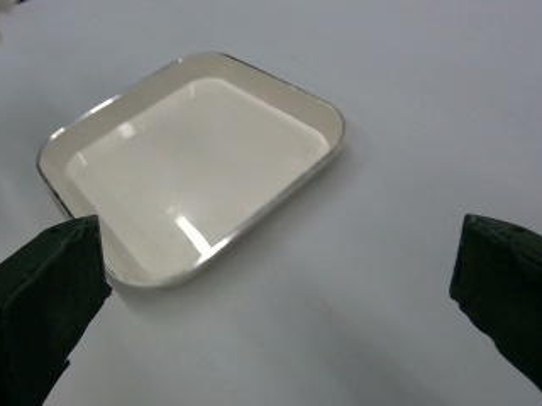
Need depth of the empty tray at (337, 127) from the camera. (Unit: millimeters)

About 207 mm

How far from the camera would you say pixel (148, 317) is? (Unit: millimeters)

About 165 mm

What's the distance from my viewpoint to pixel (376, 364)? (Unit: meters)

About 0.145 m

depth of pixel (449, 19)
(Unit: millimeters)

About 294 mm

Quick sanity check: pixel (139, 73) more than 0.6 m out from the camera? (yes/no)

No

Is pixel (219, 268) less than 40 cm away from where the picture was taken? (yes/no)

Yes

